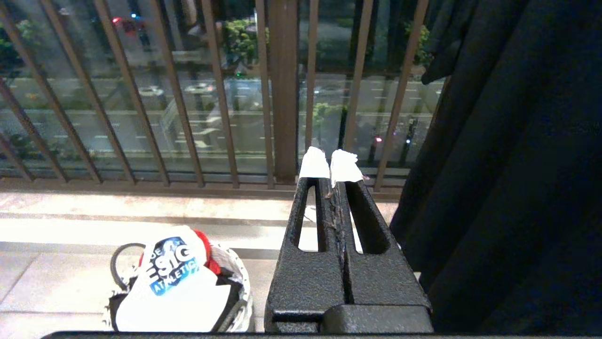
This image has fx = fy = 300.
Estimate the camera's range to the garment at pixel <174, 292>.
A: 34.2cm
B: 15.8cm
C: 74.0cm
C
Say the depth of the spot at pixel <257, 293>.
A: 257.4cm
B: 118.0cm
B
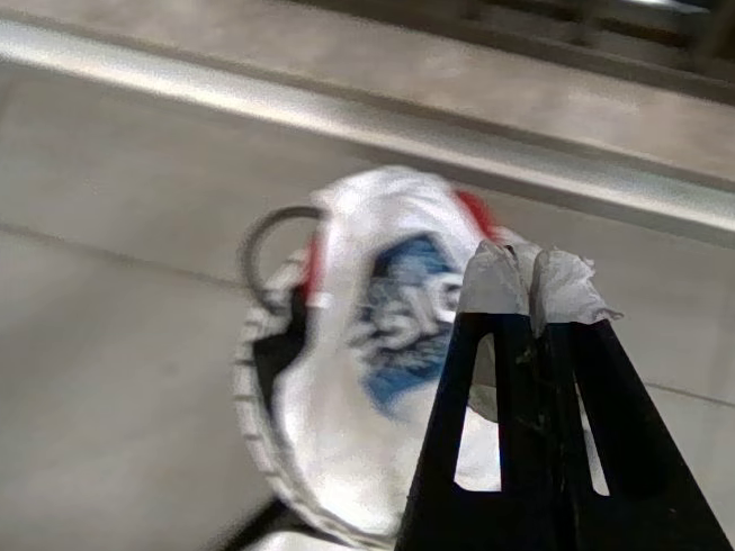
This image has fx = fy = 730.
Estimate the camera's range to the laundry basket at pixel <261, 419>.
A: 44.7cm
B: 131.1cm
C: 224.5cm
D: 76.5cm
D
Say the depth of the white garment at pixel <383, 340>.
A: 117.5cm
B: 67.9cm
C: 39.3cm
B
